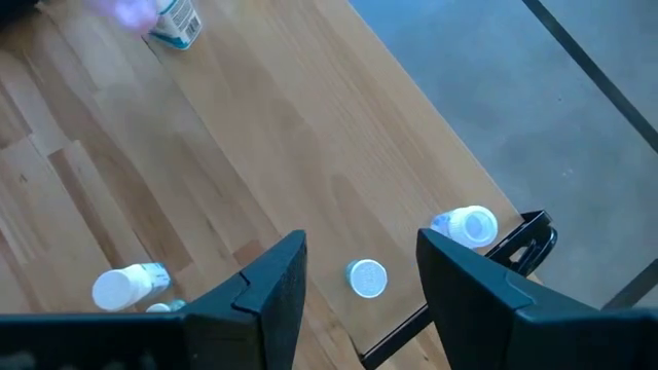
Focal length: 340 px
Operator: Still short of the white bottle at [467, 224] after the jaws advance 3.5 in straight ahead?
Robot: Yes.
Operator: How far are the pincers' tips from the white cap at [366, 271]?
Robot: About 5.4 in from the white cap at [366, 271].
Operator: Is the tool tip left of the white bottle at [467, 224]?
Robot: Yes.
